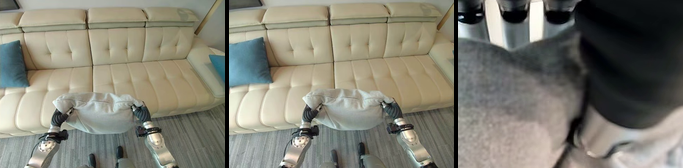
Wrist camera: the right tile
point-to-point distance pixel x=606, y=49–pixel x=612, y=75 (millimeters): 8
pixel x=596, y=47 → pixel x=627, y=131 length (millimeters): 34
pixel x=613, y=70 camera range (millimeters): 67
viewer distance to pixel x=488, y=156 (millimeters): 74
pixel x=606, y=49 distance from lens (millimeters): 65
